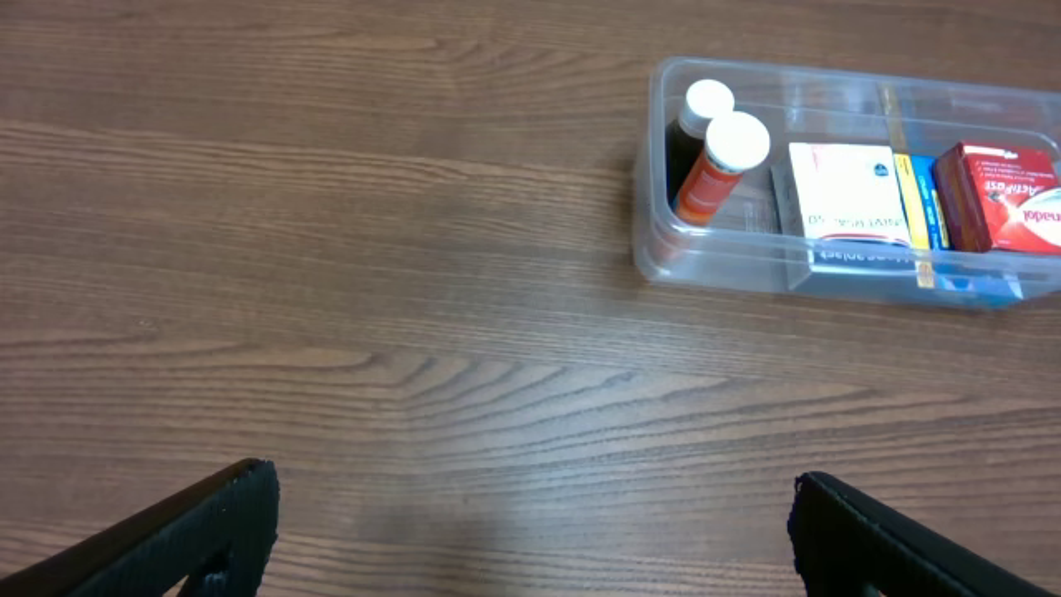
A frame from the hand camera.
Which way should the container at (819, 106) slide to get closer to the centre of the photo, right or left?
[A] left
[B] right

A

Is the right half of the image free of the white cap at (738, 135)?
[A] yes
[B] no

B

